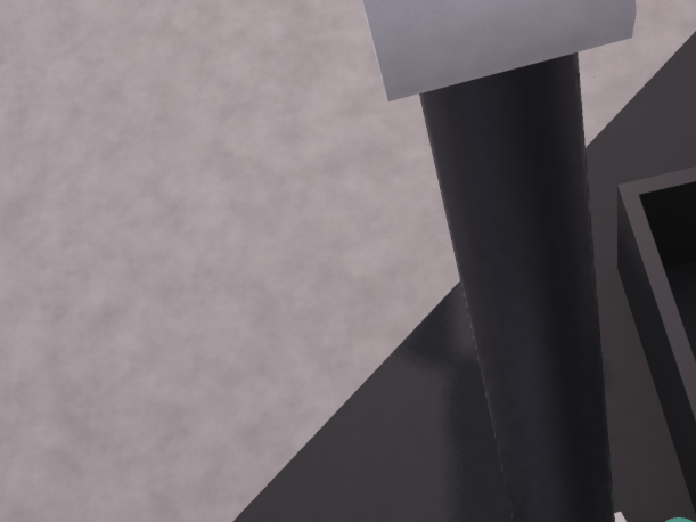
So how far away from us is the spot at <677, 364> in this picture (feet)? No need to be exact.
3 feet or so.

Range to the spot at <101, 384> (feet)? No need to be exact.
Approximately 6 feet.

Hey, which is nearer the camera, the spot at <245, 389> or the spot at <620, 503>?
I'd say the spot at <620, 503>.

Does the spot at <204, 504> appear closer to the camera than the spot at <534, 92> in this picture? Yes or no?
no

I want to know how far the spot at <534, 92> is from the spot at <101, 384>. Give it in feet. No need to be exact.
Estimated: 5 feet.

How far is the spot at <281, 108> from where the picture was taken (feet)? No need to be exact.
7 feet, roughly.

How far apart, point to point, are the spot at <204, 504> and the spot at <677, 364> (feet)? No need to be exact.
Approximately 3 feet.

